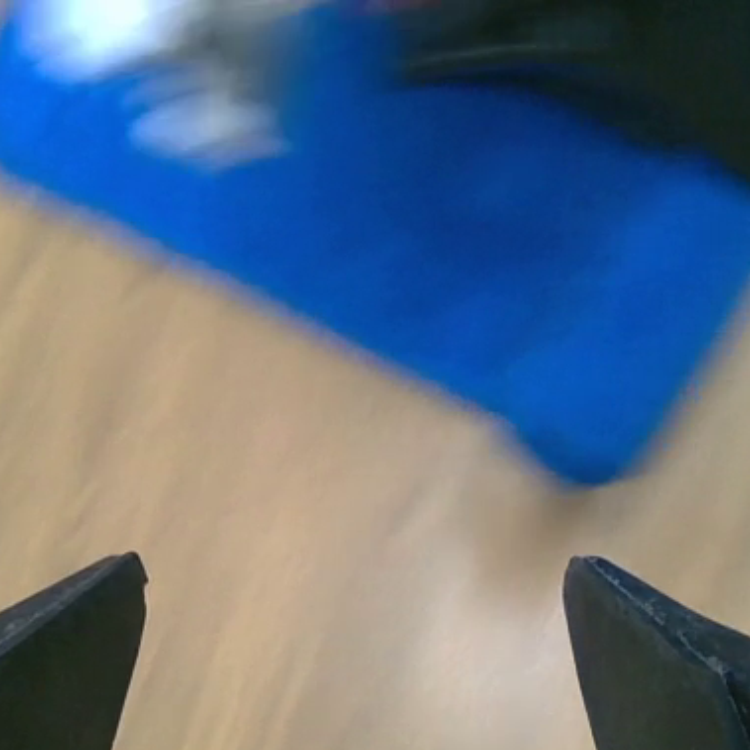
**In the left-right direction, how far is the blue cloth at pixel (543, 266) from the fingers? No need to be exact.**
right by 6 cm

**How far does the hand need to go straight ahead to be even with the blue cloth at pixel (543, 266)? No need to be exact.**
13 cm

